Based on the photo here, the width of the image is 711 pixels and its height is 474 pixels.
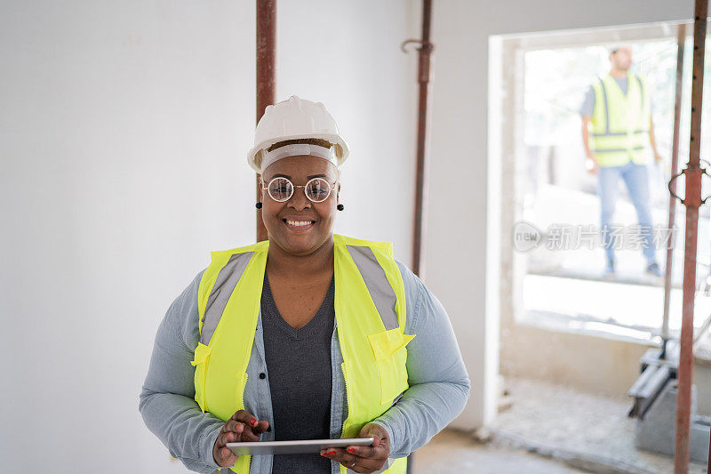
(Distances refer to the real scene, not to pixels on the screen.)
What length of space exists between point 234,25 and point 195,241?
77 cm

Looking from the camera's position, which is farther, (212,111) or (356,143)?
(356,143)

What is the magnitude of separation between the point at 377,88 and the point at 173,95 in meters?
1.38

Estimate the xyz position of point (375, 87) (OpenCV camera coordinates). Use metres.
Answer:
(0.10, -0.74, 3.21)

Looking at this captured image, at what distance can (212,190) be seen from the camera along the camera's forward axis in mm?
2246

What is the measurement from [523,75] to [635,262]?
1410mm

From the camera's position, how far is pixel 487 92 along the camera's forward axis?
3.30 metres

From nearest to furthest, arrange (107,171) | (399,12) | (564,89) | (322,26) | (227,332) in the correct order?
(227,332) < (107,171) < (322,26) < (399,12) < (564,89)

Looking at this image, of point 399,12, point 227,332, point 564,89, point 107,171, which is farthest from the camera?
point 564,89

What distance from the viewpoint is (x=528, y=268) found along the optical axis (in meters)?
4.57

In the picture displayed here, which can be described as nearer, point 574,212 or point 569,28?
point 569,28

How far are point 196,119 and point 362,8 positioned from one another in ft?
4.13

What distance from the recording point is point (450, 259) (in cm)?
354

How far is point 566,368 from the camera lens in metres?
4.16

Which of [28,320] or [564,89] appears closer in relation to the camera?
[28,320]

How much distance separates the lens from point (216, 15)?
2197mm

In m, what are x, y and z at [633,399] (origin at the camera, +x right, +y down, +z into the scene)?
(1.69, 0.99, 3.91)

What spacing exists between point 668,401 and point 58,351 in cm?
282

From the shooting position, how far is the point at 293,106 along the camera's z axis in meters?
1.50

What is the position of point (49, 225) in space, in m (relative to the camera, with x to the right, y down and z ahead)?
(-0.81, -0.03, 1.71)

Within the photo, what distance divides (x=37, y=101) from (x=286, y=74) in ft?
3.57

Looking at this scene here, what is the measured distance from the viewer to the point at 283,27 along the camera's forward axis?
2512 mm

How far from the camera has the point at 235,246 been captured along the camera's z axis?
238 centimetres
